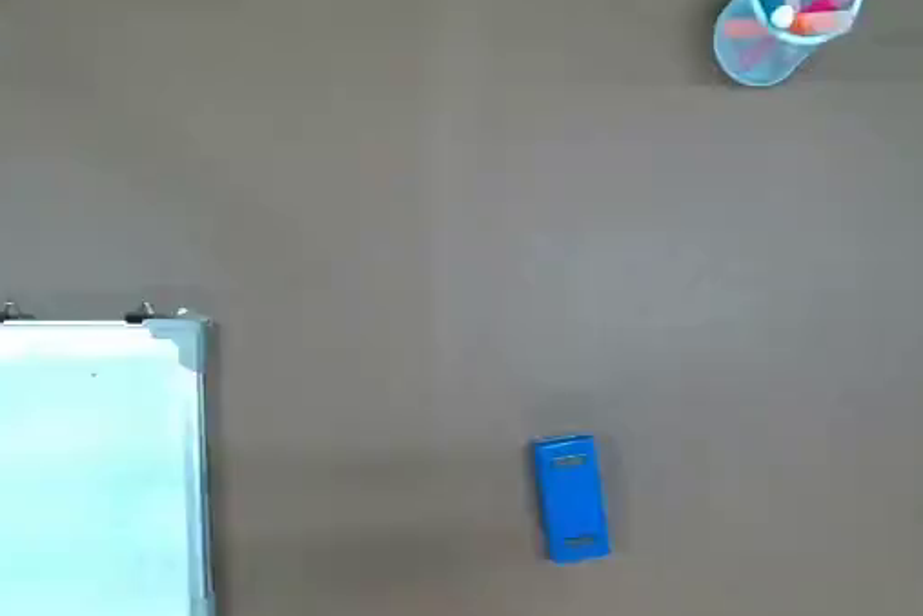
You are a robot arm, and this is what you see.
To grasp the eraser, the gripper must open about 58 mm.
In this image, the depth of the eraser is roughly 619 mm.
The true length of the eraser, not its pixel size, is 113 mm.
